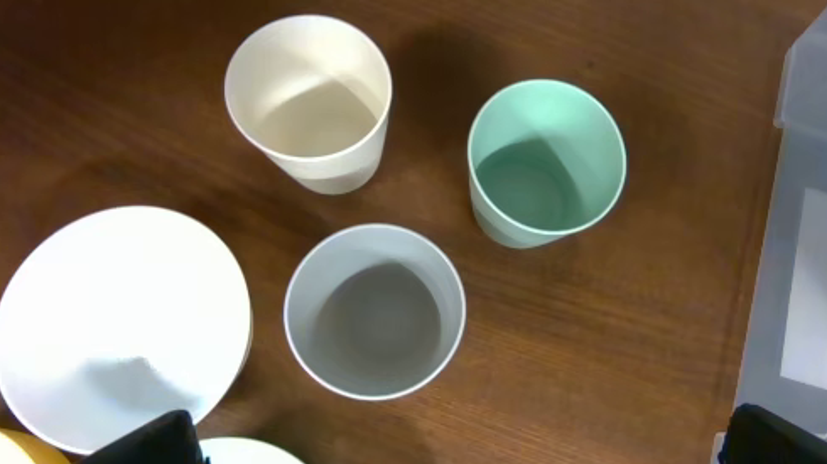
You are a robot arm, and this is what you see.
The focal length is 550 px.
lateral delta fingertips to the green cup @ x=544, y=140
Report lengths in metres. right: 0.044 m
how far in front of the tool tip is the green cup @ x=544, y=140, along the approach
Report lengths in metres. 0.243 m
